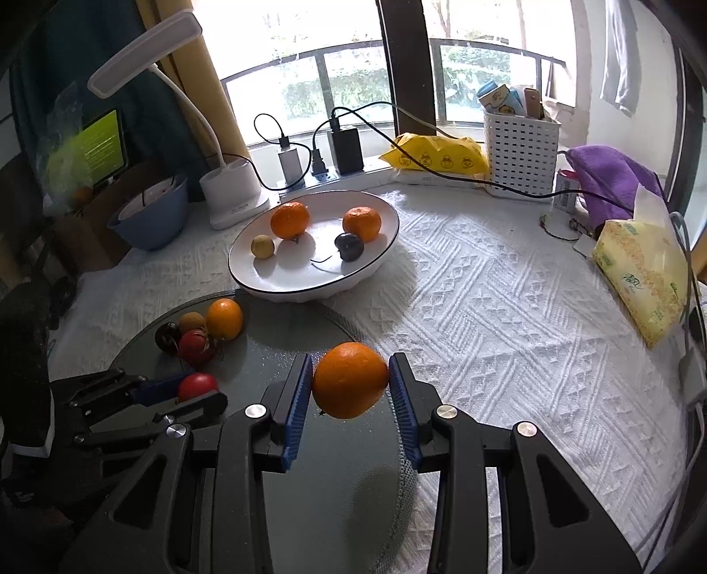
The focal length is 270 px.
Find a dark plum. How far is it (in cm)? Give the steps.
Location: (349, 247)
Edges: (344, 233), (356, 259)
Span in pixels = sqrt((356 - 344)^2 + (259 - 233)^2) = 29 px
Real span ≈ 2.7 cm
Distance = focal length * real span / span in pixels = 270 * 2.7 / 29 = 25.1 cm
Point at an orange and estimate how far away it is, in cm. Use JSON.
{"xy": [349, 387], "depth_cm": 10.9}
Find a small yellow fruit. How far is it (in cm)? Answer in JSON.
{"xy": [263, 245], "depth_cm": 27.5}
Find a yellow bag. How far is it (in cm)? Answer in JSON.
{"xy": [438, 155], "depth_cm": 31.4}
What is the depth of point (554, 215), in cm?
25.9
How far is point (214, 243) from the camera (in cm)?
34.5
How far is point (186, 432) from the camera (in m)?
0.06
